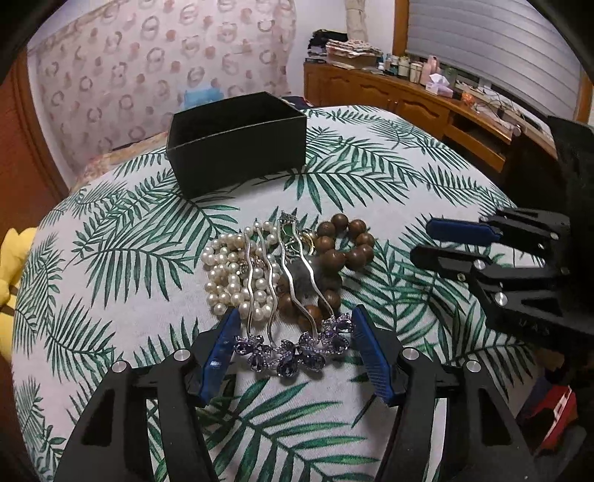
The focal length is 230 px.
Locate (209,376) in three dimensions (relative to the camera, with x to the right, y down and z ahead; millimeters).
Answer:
(-30, 43, 66)

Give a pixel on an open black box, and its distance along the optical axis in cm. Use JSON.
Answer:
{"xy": [236, 141], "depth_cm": 17.4}

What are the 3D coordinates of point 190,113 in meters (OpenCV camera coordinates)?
(-0.134, -0.175, 0.226)

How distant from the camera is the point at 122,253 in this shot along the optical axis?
16.0 centimetres

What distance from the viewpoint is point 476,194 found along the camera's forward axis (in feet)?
0.700

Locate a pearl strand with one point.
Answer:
(227,278)

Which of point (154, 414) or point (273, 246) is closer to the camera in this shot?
point (154, 414)

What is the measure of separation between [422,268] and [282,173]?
15.8 centimetres

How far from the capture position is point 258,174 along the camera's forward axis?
0.212 metres

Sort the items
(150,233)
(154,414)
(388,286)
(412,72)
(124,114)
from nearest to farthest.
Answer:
(154,414), (388,286), (150,233), (412,72), (124,114)

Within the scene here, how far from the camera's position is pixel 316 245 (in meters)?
0.151

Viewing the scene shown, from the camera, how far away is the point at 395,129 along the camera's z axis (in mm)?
307

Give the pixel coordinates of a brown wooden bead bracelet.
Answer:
(345, 248)

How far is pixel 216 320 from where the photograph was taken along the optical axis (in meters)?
0.130

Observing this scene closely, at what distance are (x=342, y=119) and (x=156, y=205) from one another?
301mm

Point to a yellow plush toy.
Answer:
(9,260)

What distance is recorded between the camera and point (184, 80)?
4.351 feet

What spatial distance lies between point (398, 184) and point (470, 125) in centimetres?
116.1

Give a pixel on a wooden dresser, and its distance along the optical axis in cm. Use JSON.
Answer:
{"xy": [427, 108], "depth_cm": 90.9}

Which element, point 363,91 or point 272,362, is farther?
point 363,91

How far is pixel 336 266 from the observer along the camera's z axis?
0.427 ft

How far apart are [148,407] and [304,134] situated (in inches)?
9.82
